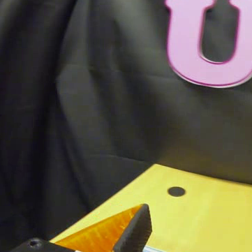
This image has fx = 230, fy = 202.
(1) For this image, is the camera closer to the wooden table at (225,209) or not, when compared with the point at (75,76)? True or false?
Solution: true
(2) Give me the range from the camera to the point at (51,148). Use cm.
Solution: 81.3 centimeters
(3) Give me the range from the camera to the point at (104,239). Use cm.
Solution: 10.5 centimeters
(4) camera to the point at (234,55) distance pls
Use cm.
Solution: 49.9 centimeters
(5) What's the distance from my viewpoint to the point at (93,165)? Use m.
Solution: 0.855 meters
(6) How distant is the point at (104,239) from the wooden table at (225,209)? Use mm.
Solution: 496 millimeters
